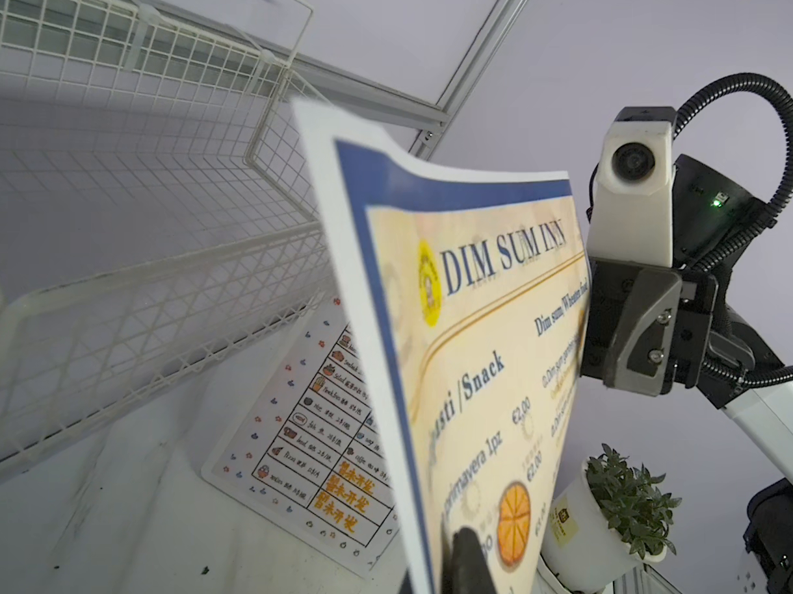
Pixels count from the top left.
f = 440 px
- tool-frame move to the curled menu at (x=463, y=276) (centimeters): right by 0.2, up by 4.8, forward by 3.0
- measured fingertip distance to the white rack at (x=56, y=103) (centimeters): 29.0
